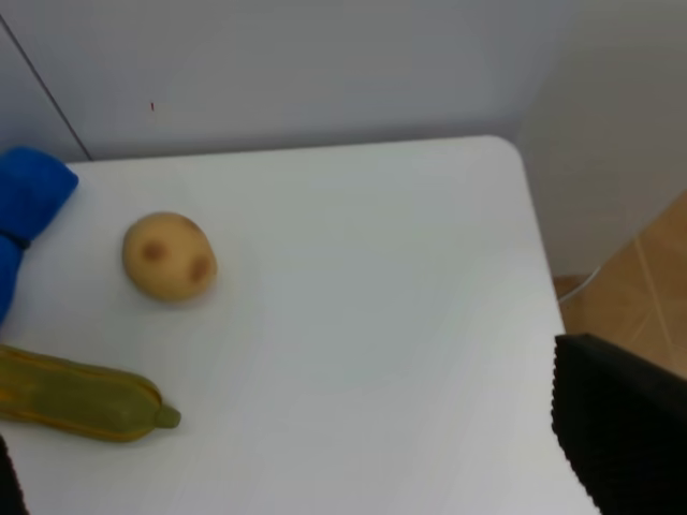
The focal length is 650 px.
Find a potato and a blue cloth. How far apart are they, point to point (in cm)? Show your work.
Potato: at (167, 256), depth ≈ 52.1 cm
Blue cloth: at (27, 209), depth ≈ 54.5 cm
Offset in the image plane ≈ 12.8 cm
Depth offset = 54.5 - 52.1 = 2.4 cm
Total distance = sqrt(offset in the image plane^2 + depth offset^2) = sqrt(12.8^2 + 2.4^2) = 13.0 cm
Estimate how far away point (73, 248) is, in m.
0.57
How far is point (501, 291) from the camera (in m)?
0.54
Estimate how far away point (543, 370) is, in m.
0.52
